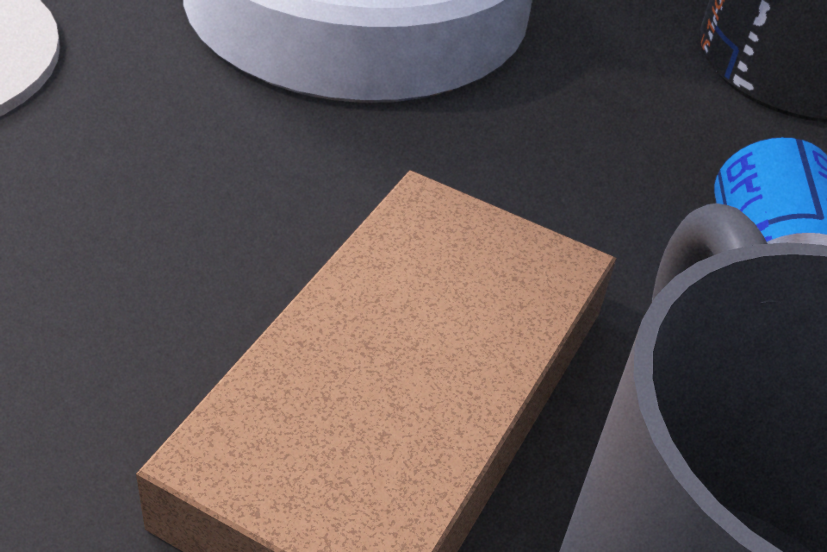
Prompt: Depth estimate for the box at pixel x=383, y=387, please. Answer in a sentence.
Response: From the lens, the box at pixel x=383, y=387 is about 0.240 meters away.

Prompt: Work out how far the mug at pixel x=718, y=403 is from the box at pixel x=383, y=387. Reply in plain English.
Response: Straight-line distance, the mug at pixel x=718, y=403 to the box at pixel x=383, y=387: 0.071 meters.

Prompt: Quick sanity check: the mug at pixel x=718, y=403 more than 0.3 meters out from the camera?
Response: Nope.

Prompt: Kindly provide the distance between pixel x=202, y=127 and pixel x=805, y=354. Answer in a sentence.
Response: The direct distance between pixel x=202, y=127 and pixel x=805, y=354 works out to 0.197 meters.

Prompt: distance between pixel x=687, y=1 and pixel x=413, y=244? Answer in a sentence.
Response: Measured point to point, pixel x=687, y=1 and pixel x=413, y=244 are 0.199 meters apart.

